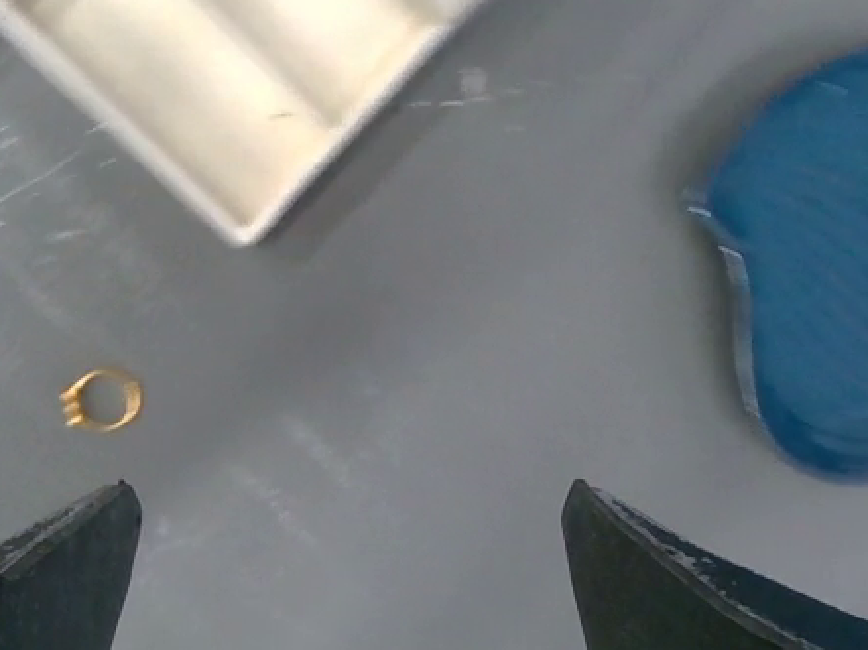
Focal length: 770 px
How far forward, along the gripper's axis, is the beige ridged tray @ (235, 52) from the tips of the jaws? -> 18cm or so.
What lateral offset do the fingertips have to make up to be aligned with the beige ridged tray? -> For the beige ridged tray: 4cm left.
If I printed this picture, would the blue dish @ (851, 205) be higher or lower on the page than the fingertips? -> In the picture, the blue dish @ (851, 205) appears higher than the fingertips.
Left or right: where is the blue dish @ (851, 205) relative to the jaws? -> Looks like right.
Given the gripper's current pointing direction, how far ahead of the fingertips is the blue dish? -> 17cm forward.
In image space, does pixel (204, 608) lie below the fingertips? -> Yes.
